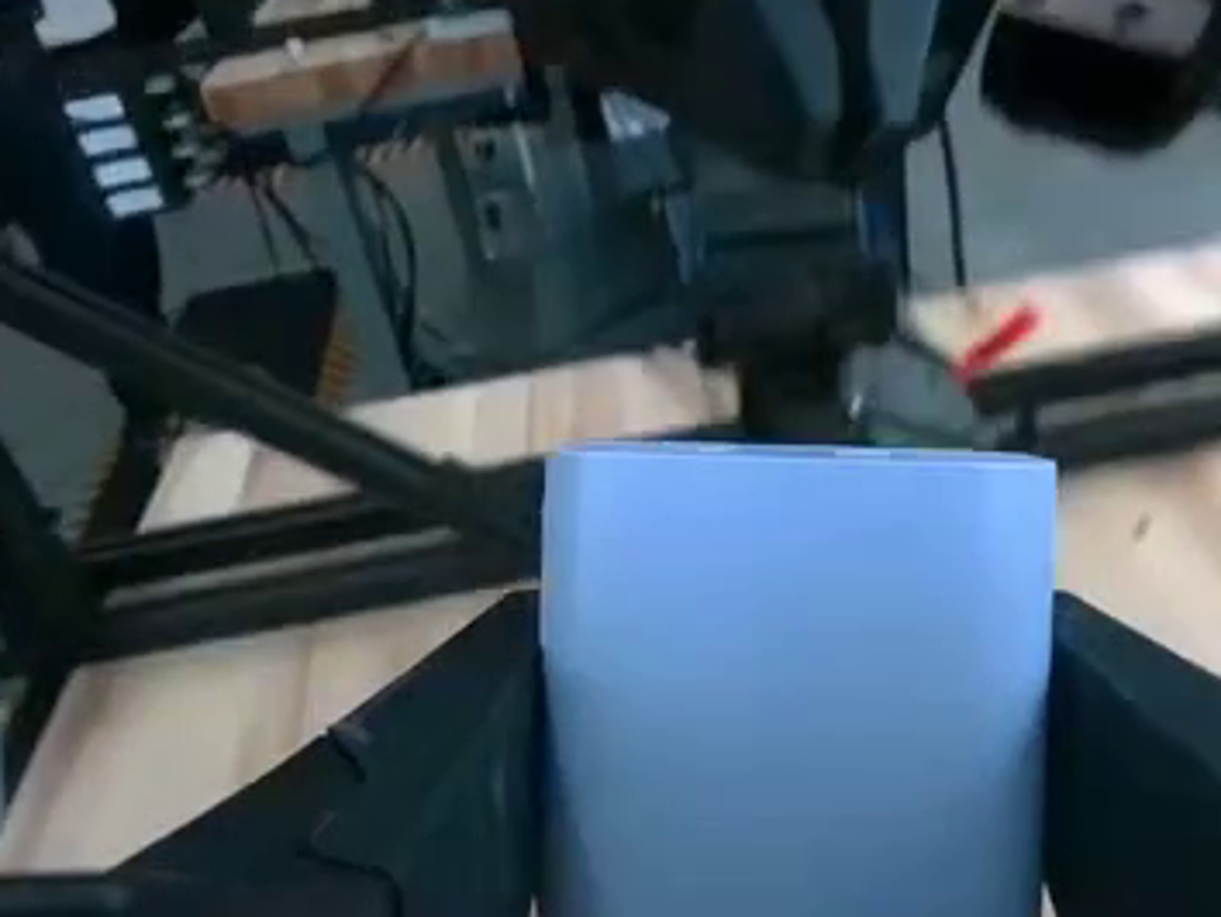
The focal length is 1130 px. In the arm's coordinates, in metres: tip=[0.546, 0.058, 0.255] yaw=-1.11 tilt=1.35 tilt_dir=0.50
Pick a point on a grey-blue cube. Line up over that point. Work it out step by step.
Grey-blue cube: at (795, 718)
Going straight down, the gripper lands: below the image
Offset right in the image ≈ 0.000 m
Offset up in the image ≈ -0.018 m (as if seen from straight overhead; perspective puts the point's pixel above the landing spot)
Image right, in the arm's axes = (cos(yaw), sin(yaw)) = (cos(-1.11), sin(-1.11)) = (0.445, -0.896)
Image up, in the arm's axes = (-sin(yaw), cos(yaw)) = (0.896, 0.445)
Move = offset right × image right + offset up × image up = 0.000 × (0.445, -0.896) + (-0.018) × (0.896, 0.445) = (-0.016, -0.008) m
Target = tip + move = (0.546, 0.058) + (-0.016, -0.008) = (0.530, 0.050) m
Distance to move = √((-0.016)² + (-0.008)²) = 0.018 m
Already lined up (within 0.02 m)? 0.018 < 0.02, so yes
